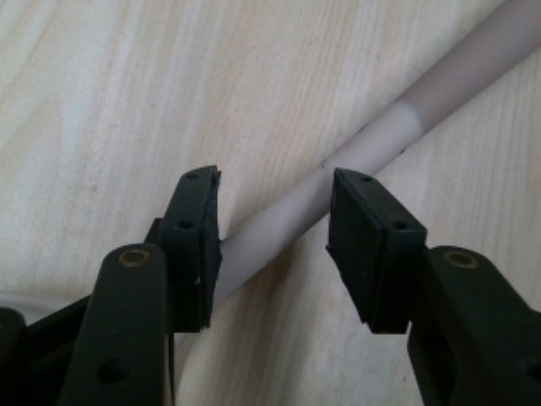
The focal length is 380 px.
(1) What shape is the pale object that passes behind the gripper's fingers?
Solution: It is long, thin and rounded, like a rod or tube.
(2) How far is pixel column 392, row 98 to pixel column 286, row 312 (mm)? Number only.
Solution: 86
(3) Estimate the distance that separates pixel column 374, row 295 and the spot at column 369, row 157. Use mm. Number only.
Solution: 46
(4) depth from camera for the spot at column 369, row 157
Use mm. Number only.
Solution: 111
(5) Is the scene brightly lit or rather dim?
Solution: It is rather dim, with soft, muted light.
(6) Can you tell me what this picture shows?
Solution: Two black gripper fingers are positioned around a long pale greyish tube-like object on a light wood-grain surface.
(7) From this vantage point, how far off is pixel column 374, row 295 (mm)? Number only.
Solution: 80
